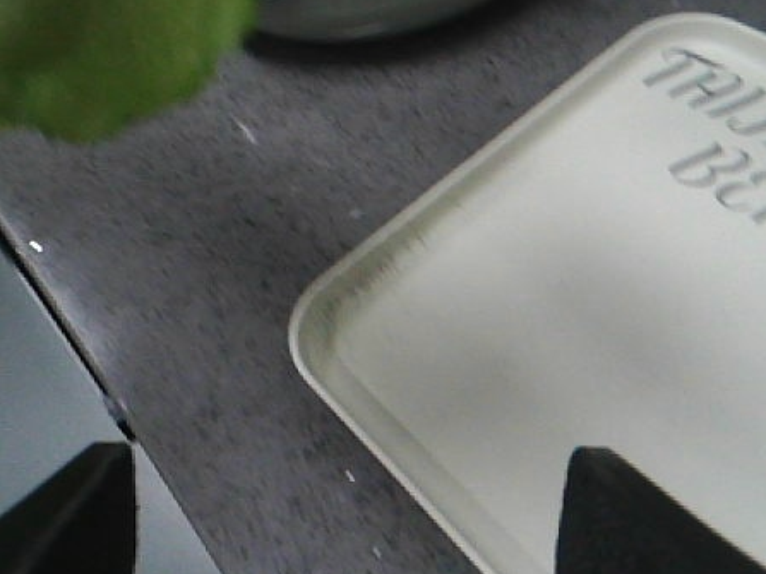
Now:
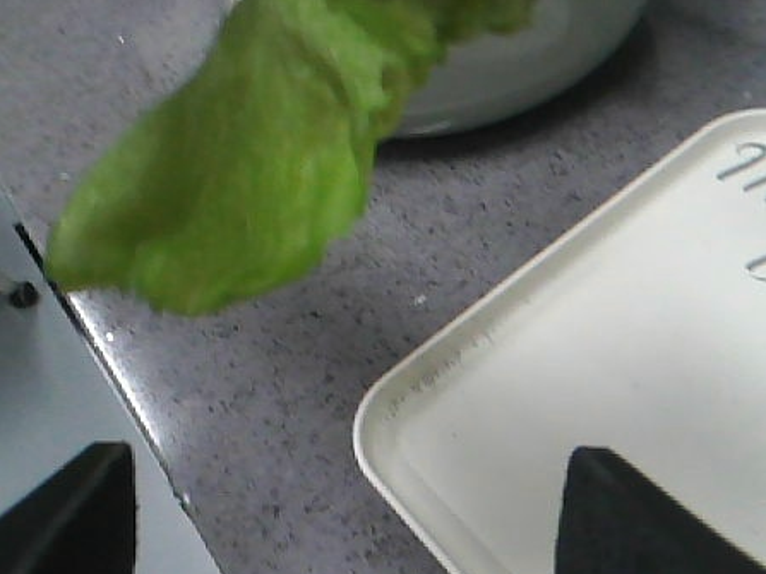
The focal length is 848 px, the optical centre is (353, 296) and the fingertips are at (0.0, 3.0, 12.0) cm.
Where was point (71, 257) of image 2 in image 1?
out of view
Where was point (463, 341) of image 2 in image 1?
[397, 245]
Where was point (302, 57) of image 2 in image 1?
out of view
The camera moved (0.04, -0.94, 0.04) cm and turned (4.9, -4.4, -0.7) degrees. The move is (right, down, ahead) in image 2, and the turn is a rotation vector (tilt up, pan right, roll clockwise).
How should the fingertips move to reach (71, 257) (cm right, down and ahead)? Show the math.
Match in image 1: out of view, so can't triangulate
Depth ≈ 17.2 cm
Right of the camera = (x - centre x) * depth / focal length = (71 - 353) * 17.2 / 848 = -5.7 cm
Down from the camera = (y - centre y) * depth / focal length = (257 - 296) * 17.2 / 848 = -0.8 cm
From the fingertips = (right, down, depth) - fingertips = (-5.7, -0.8, 17.2) - (0.0, 3.0, 12.0) = (-5.7, -3.8, 5.2) cm
If I closed now, would that point be between the fingertips? no
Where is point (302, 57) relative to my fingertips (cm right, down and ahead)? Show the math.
Match in image 1: out of view, so can't triangulate
Depth ≈ 15.5 cm
Right of the camera = (x - centre x) * depth / focal length = (302 - 353) * 15.5 / 848 = -0.9 cm
Down from the camera = (y - centre y) * depth / focal length = (57 - 296) * 15.5 / 848 = -4.4 cm
From the fingertips = (right, down, depth) - fingertips = (-0.9, -4.4, 15.5) - (0.0, 3.0, 12.0) = (-0.9, -7.4, 3.5) cm
If I closed now, would that point be between the fingertips? no
